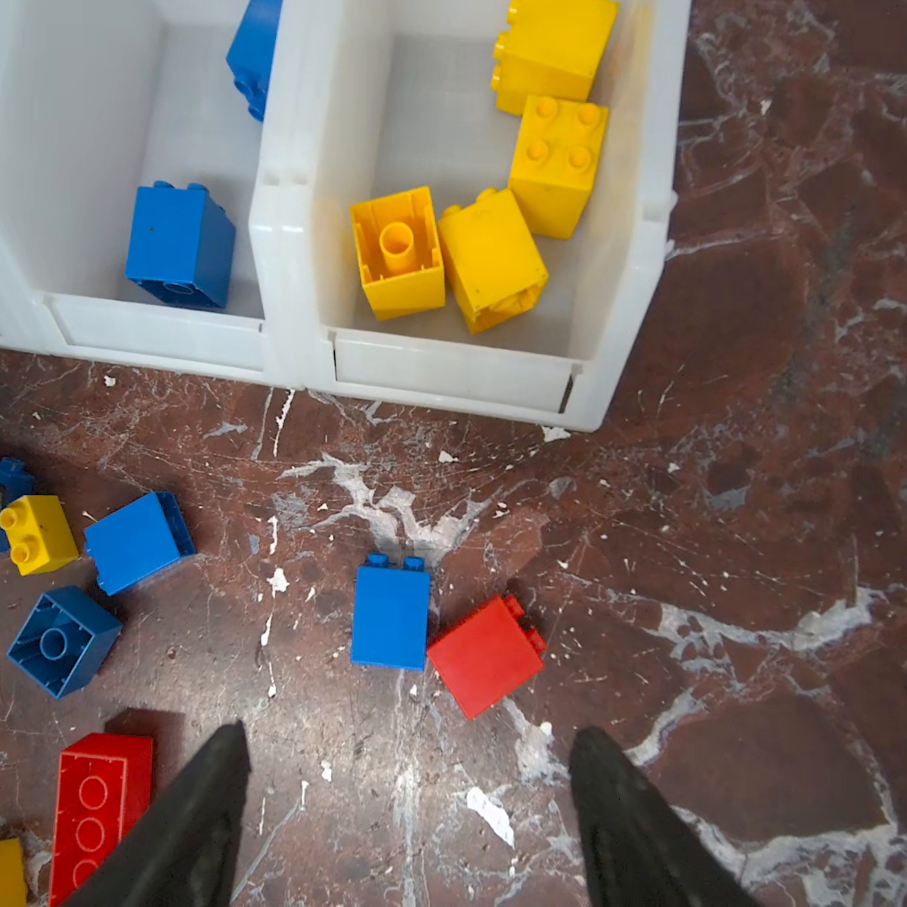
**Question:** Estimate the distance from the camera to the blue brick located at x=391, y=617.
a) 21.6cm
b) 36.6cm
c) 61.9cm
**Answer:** a

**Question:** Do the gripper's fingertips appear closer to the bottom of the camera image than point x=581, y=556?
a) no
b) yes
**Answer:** b

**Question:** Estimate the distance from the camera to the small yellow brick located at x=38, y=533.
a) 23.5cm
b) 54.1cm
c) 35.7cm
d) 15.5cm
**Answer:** a

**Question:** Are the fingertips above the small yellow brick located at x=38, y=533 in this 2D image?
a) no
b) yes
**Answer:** a

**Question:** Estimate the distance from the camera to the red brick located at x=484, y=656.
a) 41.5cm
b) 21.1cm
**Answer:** b

